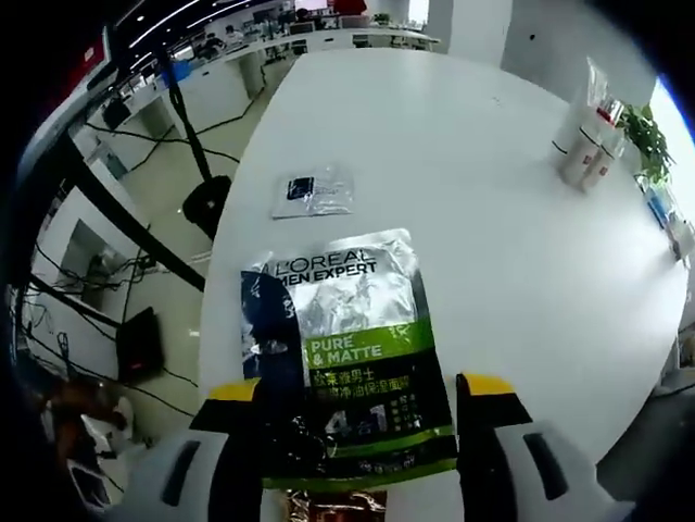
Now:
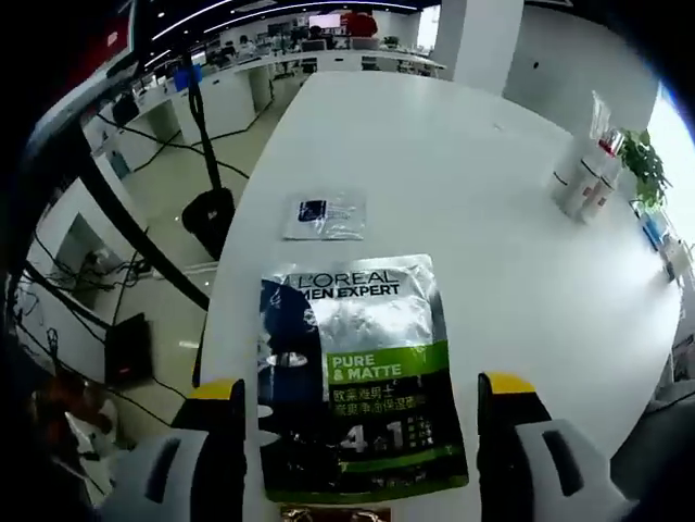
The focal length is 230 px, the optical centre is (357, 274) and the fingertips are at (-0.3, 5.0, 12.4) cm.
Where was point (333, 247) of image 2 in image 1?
[321, 222]
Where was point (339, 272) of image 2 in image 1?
[315, 255]
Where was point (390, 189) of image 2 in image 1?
[375, 163]
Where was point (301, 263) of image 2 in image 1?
[279, 249]
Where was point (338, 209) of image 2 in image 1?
[324, 185]
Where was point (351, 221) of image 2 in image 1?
[338, 195]
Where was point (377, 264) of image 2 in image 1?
[353, 243]
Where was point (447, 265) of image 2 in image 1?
[429, 240]
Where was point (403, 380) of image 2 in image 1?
[384, 361]
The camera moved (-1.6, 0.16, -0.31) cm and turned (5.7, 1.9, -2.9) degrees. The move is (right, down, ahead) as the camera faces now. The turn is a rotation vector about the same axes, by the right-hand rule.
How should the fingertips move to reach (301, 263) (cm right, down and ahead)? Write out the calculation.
Same point in image 1: (279, 249)
Lens distortion: too large to triangulate
Depth ~ 14.5 cm
Right of the camera = (x - centre x) * depth / focal length = (301 - 357) * 14.5 / 230 = -3.5 cm
Down from the camera = (y - centre y) * depth / focal length = (263 - 274) * 14.5 / 230 = -0.7 cm
Offset = (right, down, depth) - fingertips = (-3.5, -0.7, 14.5) - (-0.3, 5.0, 12.4) = (-3.2, -5.7, 2.1) cm
Is that point where the fingertips would close? no
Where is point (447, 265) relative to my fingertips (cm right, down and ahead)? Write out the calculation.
Same point in image 1: (429, 240)
Lens distortion: too large to triangulate
Depth ~ 14.9 cm
Right of the camera ~ 6.2 cm
Down from the camera ~ -0.6 cm
Offset = (right, down, depth) - fingertips = (6.2, -0.6, 14.9) - (-0.3, 5.0, 12.4) = (6.5, -5.6, 2.5) cm
Is that point where the fingertips would close? no
